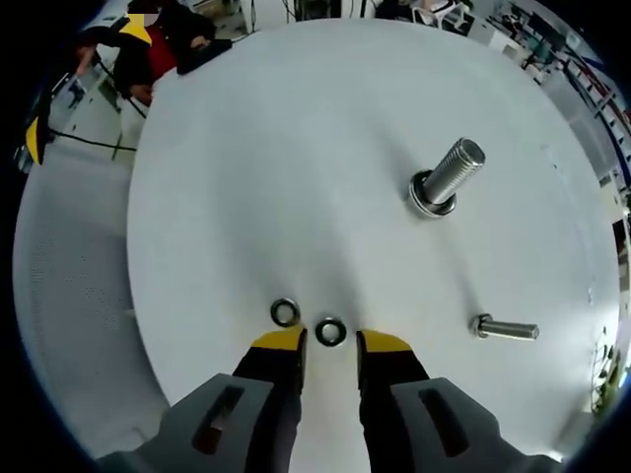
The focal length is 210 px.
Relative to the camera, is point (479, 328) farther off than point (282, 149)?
no
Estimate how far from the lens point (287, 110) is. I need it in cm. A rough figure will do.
17
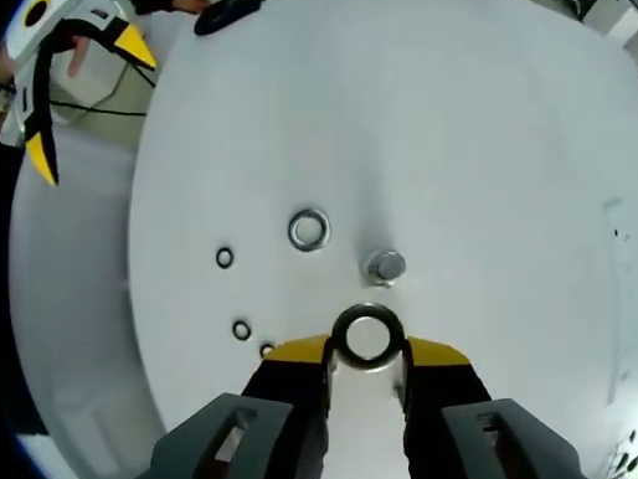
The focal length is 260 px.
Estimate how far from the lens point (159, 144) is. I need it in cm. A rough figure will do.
26
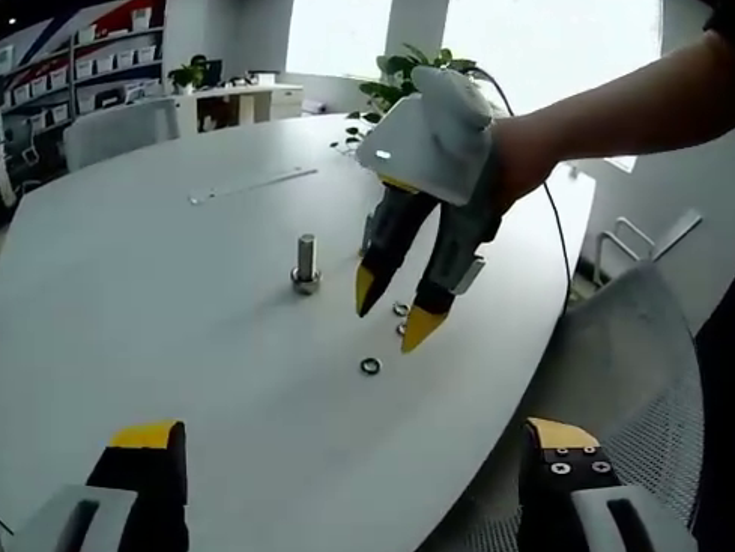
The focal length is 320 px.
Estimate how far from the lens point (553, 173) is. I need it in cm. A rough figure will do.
125
